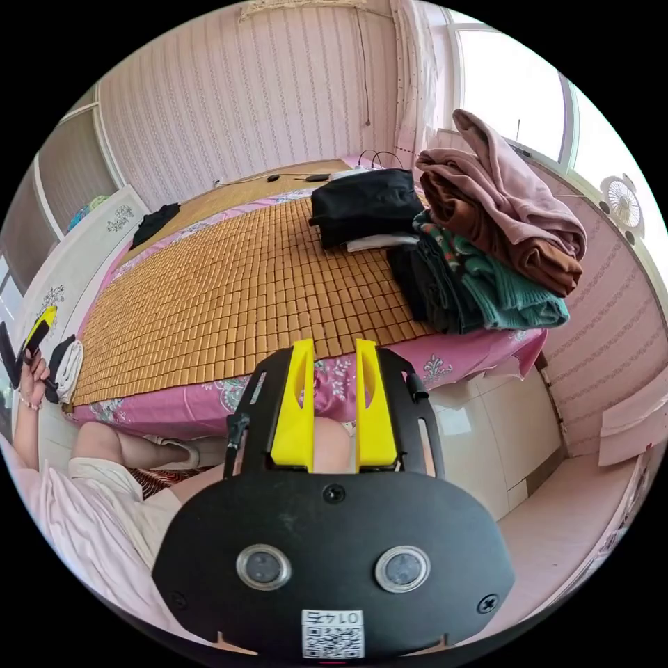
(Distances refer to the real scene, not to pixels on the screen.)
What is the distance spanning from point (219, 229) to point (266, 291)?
20.12 inches

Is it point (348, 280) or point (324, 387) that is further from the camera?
point (348, 280)

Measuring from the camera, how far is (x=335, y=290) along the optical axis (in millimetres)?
387

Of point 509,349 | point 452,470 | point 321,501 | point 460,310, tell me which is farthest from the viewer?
point 452,470

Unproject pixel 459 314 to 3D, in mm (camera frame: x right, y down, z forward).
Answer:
(195, -40, 265)

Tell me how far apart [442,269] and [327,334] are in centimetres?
23.0

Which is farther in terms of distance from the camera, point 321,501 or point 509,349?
point 509,349

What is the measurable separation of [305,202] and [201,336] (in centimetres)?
64.1

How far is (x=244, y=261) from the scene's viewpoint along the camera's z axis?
480mm

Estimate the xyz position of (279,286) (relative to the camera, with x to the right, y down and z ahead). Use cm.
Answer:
(-12.0, -11.9, 40.7)

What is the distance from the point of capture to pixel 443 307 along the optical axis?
0.281 m

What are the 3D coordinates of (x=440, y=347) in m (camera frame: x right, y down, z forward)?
(0.189, 0.012, 0.315)

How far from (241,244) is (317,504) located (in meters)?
0.666

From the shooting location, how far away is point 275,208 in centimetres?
66.1

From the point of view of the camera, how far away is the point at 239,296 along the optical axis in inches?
16.07

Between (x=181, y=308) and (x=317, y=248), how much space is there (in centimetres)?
39.4

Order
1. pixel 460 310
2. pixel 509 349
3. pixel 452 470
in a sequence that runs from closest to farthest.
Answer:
pixel 460 310 < pixel 509 349 < pixel 452 470

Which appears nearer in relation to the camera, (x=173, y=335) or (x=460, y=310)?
(x=460, y=310)

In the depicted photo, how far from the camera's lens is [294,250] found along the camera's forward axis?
47.6 centimetres

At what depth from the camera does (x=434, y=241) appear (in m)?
0.292

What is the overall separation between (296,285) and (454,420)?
781mm

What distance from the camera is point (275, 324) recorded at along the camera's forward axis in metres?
0.356

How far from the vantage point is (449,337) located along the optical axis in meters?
0.314
